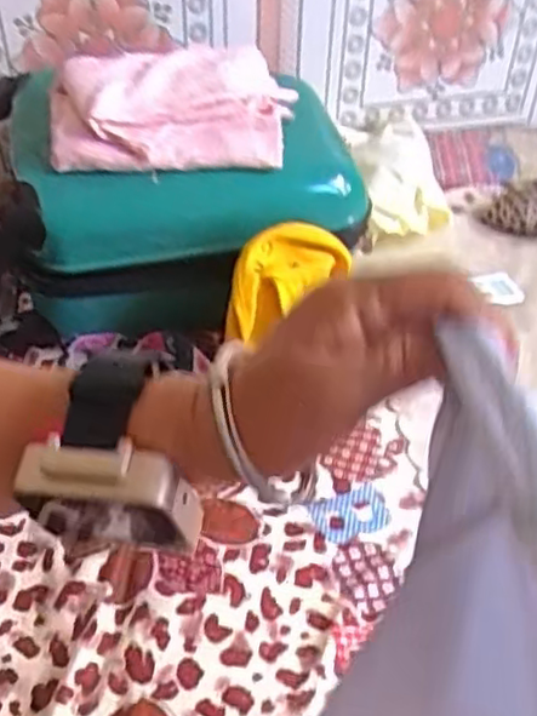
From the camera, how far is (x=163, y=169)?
0.84 meters

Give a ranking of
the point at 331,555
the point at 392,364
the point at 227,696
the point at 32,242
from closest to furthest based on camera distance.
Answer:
the point at 392,364, the point at 227,696, the point at 331,555, the point at 32,242

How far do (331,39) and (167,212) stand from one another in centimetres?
49.0

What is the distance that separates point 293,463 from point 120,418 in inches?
2.64

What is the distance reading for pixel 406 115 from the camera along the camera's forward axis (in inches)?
49.38

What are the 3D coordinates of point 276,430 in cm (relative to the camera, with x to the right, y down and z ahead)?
(0.3, 2.6, 28.5)

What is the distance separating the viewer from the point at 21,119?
97.4 cm

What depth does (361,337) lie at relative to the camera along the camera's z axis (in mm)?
268

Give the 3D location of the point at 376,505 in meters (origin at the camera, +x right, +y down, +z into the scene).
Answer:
(0.108, 0.148, 0.811)

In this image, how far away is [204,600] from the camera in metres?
0.71

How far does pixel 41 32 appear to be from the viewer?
3.354 ft

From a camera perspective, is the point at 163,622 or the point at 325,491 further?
the point at 325,491

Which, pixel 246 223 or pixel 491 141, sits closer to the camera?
pixel 246 223

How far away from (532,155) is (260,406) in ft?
3.91

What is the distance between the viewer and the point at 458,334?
0.27 meters

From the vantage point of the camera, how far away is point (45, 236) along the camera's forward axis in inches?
33.38

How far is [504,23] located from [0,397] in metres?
1.13

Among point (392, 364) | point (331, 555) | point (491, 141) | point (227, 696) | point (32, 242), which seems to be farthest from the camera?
point (491, 141)

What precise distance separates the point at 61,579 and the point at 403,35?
0.87 meters

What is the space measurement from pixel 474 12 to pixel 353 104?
0.690 feet

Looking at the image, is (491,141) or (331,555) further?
(491,141)

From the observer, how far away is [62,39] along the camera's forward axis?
1030mm

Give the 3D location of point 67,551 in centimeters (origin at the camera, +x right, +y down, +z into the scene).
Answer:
(-19.0, 18.3, 75.7)
